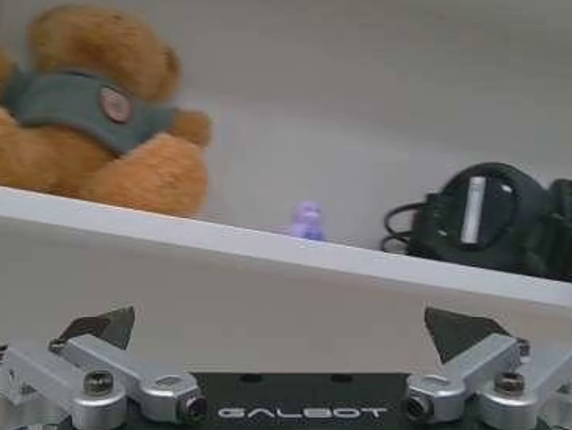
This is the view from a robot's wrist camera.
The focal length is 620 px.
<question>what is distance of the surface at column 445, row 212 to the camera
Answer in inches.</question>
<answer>Approximately 21.5 in.</answer>
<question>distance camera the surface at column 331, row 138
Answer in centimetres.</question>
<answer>Approximately 70.0 cm.</answer>
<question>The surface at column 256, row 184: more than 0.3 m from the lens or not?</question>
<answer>Yes.</answer>
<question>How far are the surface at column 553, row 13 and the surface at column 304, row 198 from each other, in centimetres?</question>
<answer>Approximately 36.3 cm.</answer>
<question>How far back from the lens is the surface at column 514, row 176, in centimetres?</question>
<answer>Approximately 52.1 cm.</answer>
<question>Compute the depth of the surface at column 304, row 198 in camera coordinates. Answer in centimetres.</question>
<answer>Approximately 68.4 cm.</answer>
